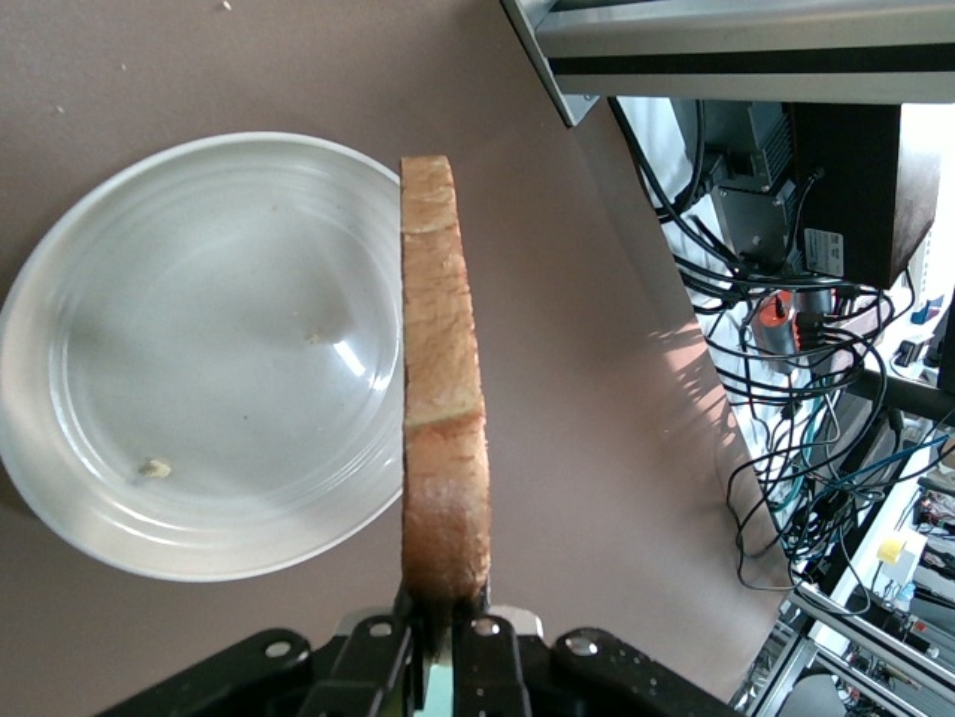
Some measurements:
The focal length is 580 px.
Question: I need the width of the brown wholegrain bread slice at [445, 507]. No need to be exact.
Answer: I'd say 2 cm.

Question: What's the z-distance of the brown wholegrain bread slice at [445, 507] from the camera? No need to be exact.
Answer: About 12 cm from the camera.

